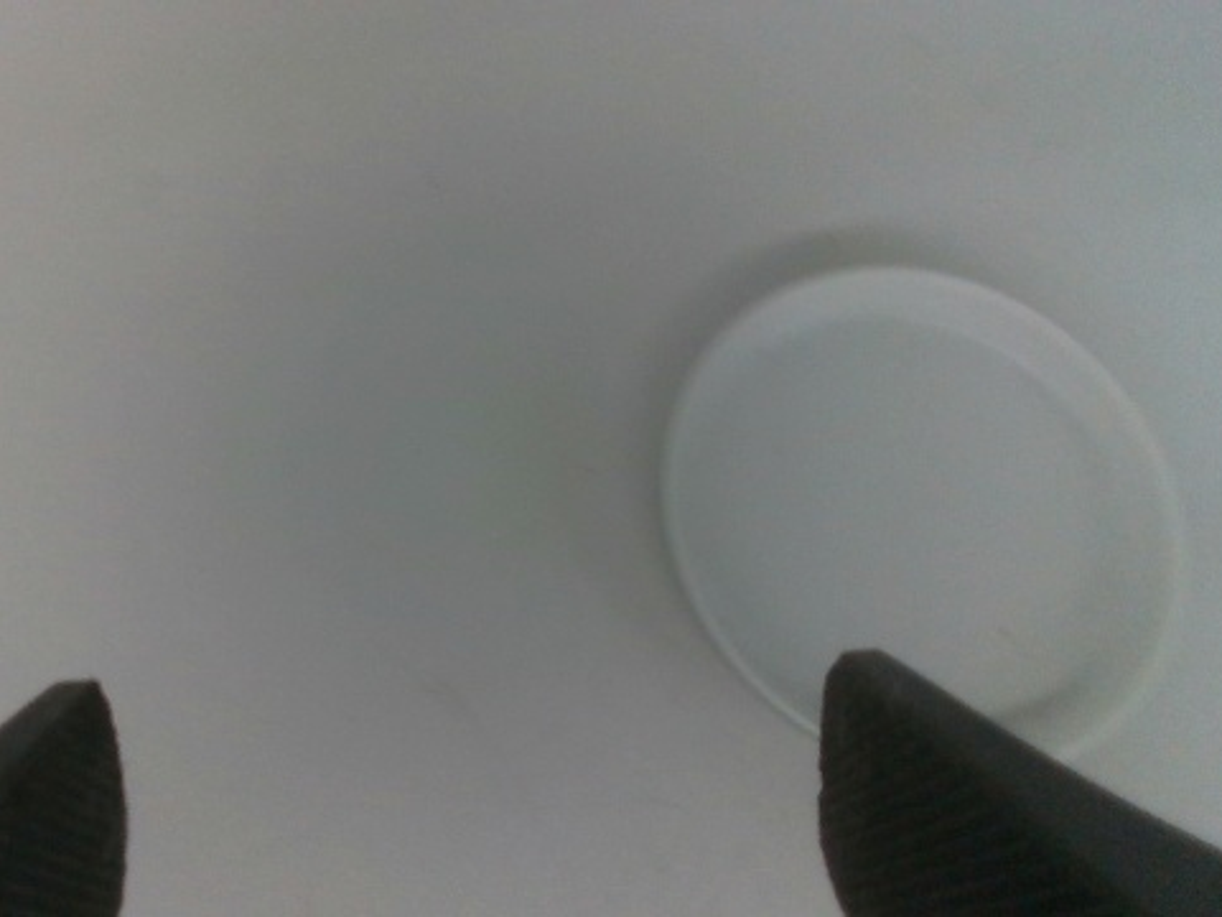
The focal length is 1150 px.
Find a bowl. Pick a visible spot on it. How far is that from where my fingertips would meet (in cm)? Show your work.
Where the fingertips would meet: pixel (483, 759), depth ≈ 11.9 cm
Bowl: pixel (925, 497), depth ≈ 45.7 cm
Forward = object depth - fingertip depth = 45.7 - 11.9 = 33.8 cm
Right of the fingertips ≈ 18.6 cm
Down from the fingertips ≈ -1.6 cm
Distance = √(forward² + right² + down²) = √(33.8² + 18.6² + (-1.6)²) = 38.6 cm
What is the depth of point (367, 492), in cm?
43.7
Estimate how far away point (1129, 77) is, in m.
0.555
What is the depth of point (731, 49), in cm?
52.4
